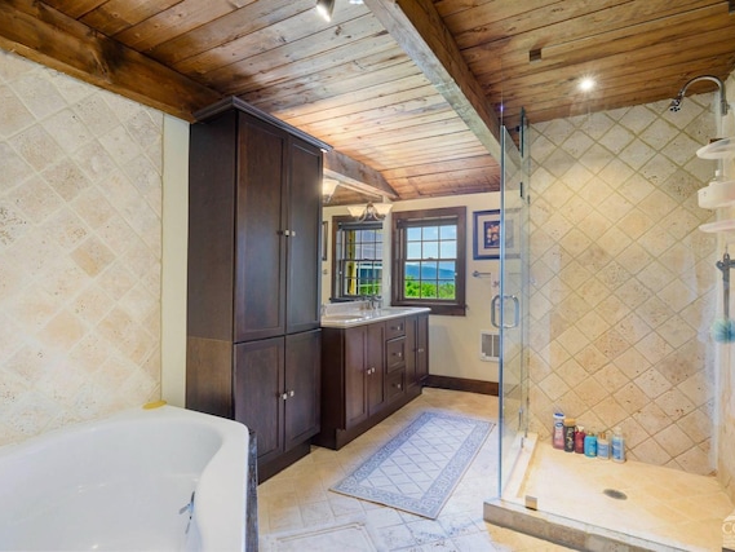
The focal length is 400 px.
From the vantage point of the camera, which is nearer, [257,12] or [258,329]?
[257,12]

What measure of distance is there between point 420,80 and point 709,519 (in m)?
2.63

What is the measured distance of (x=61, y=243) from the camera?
172 centimetres

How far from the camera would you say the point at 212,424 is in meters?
1.79

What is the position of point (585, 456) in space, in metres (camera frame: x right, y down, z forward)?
(1.38, 1.15, 2.56)

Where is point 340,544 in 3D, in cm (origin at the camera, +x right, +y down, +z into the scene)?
(-12, 119, 175)

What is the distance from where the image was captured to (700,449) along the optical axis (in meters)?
2.40

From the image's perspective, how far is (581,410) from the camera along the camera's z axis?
2731mm

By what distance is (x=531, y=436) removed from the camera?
110 inches

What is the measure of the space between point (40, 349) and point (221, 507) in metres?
1.12

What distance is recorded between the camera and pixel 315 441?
2.78 metres

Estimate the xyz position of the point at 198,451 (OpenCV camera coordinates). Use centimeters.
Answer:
(-76, 79, 176)

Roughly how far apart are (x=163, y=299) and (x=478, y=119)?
2.01 metres

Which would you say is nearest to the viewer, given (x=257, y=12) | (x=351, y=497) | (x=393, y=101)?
(x=257, y=12)

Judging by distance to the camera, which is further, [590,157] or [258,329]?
[590,157]

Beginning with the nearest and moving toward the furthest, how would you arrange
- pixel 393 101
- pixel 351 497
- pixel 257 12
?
1. pixel 257 12
2. pixel 351 497
3. pixel 393 101

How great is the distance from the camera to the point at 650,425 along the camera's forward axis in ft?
8.32

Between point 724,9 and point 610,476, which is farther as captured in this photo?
point 610,476

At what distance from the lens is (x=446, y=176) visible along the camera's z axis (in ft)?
13.0

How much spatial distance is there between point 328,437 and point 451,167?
8.56ft

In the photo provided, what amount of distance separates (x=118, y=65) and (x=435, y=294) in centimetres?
339

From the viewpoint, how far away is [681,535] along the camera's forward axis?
1.77 m

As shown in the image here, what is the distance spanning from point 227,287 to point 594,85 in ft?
7.78
